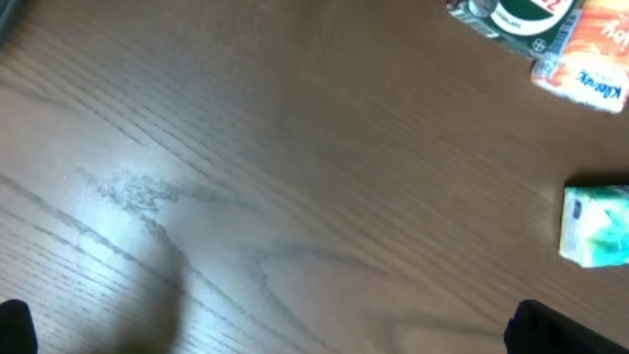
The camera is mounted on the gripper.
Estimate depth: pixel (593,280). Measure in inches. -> 15.1 in.
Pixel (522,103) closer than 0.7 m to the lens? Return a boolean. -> True
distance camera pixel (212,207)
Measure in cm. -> 33.2 cm.
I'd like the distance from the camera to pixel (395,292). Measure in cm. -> 36.7 cm.
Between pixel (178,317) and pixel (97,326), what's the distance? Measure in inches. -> 2.3 in.
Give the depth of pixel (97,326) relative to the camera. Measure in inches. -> 13.5 in.
